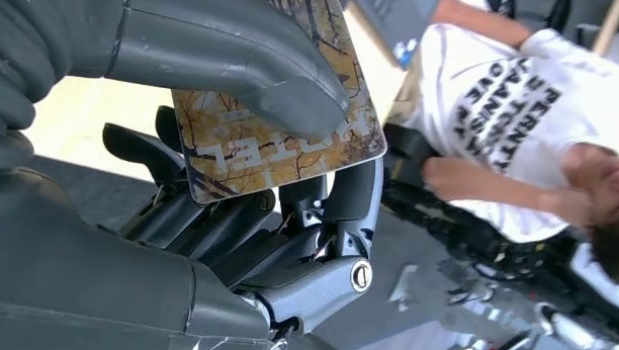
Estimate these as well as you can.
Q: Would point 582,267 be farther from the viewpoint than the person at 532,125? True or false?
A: true
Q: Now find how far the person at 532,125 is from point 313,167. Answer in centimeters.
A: I'd say 101.5 cm.
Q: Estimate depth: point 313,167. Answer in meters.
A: The depth is 0.126 m.
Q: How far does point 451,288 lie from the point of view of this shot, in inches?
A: Approximately 79.7 in.
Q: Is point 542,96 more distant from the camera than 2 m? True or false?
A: false
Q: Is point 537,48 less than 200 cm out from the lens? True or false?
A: true
